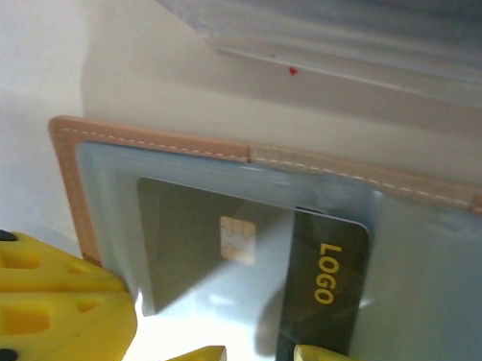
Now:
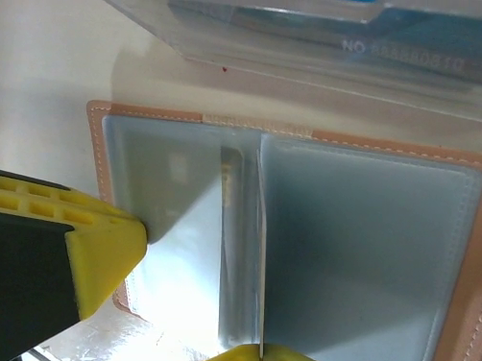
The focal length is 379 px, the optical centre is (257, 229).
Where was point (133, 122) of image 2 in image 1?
[127, 155]
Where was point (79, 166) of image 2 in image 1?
[45, 206]
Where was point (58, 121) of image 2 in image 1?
[4, 142]
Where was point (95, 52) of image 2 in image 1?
[51, 37]
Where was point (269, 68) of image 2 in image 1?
[394, 75]
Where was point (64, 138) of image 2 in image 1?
[18, 167]
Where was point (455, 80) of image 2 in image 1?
out of view
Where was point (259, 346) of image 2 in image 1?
on the gripper
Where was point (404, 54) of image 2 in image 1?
out of view
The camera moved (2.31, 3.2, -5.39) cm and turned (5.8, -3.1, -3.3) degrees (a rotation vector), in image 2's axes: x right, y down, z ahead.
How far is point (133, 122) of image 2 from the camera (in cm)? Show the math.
Same point in image 1: (127, 155)
Lens distortion: small
Without the rotation = (127, 155) rotated by (-5.8, 3.1, 3.3) degrees = (155, 189)
Disparity in y = 189 - 122 = 67 px
Pixels from centre = 189 - 229 = -40 px
Depth = (focal length * move down - pixels from centre * move ahead) / disparity = (379 * 3.2 - (-40) * (-5.39)) / 67 = (1212.8 - 215.6) / 67 = 997.2 / 67 = 14.9 cm
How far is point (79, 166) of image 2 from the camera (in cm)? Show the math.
Same point in image 1: (45, 206)
Lens distortion: small
Without the rotation = (45, 206) rotated by (-5.8, 3.1, 3.3) degrees = (72, 233)
Disparity in y = 233 - 166 = 67 px
Pixels from centre = 233 - 229 = 4 px
Depth = (focal length * move down - pixels from centre * move ahead) / disparity = (379 * 3.2 - 4 * (-5.39)) / 67 = (1212.8 - (-21.56)) / 67 = 1234.36 / 67 = 18.4 cm
